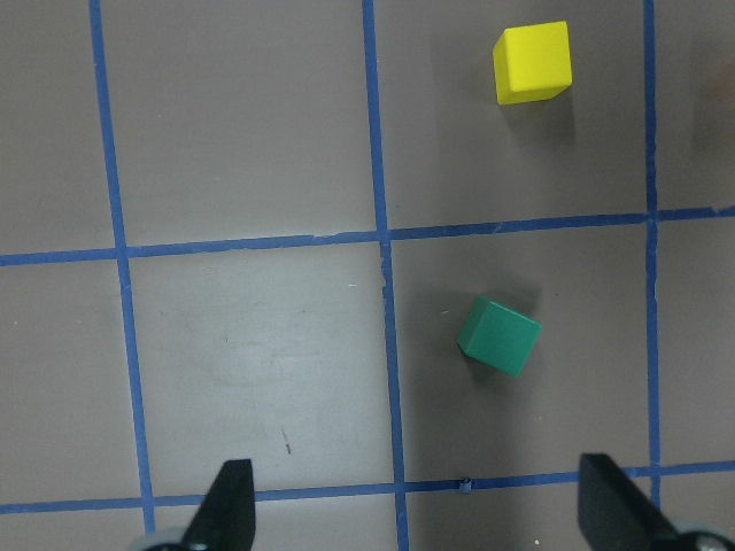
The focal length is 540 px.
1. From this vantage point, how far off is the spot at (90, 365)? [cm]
49.4 centimetres
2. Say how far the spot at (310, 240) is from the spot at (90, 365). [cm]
23.6 centimetres
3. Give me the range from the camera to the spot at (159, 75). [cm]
45.5 centimetres
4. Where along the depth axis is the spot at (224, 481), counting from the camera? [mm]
125 millimetres
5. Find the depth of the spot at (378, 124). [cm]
46.1 centimetres
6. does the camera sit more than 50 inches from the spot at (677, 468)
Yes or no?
No
